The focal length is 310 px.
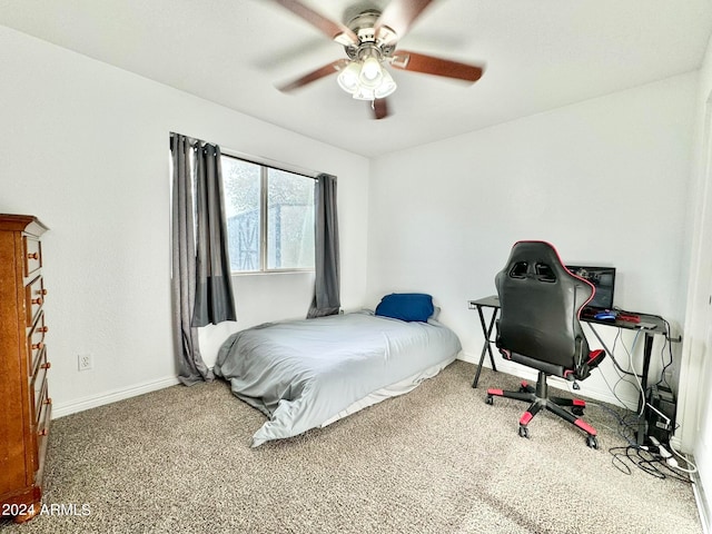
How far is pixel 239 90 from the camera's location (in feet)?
8.04

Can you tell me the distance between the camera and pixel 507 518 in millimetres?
1318

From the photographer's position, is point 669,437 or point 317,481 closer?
point 317,481

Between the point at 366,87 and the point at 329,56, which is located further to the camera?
the point at 329,56

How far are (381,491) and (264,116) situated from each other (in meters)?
3.02

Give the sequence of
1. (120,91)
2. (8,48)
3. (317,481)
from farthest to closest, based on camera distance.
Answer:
(120,91)
(8,48)
(317,481)

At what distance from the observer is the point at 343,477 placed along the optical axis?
1.54 metres

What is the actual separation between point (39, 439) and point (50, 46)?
2275 millimetres

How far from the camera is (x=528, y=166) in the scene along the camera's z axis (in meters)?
2.77

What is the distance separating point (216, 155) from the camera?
2613 millimetres

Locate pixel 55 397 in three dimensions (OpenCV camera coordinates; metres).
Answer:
(-1.96, 0.85, 2.02)

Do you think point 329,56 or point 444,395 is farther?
point 444,395

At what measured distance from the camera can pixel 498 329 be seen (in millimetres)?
2143

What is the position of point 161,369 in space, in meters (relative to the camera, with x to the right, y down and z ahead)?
(-1.55, 0.82, 2.47)

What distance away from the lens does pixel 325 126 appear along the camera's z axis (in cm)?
308

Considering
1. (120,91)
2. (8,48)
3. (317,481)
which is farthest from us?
(120,91)

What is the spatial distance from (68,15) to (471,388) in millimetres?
3587

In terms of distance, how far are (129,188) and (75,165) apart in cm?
31

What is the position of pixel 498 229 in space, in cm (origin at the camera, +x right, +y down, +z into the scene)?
(136, -35, 295)

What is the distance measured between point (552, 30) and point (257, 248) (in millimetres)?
2729

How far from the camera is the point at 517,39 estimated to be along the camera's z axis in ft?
5.89

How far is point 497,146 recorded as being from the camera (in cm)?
294

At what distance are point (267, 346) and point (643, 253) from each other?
2.87 m
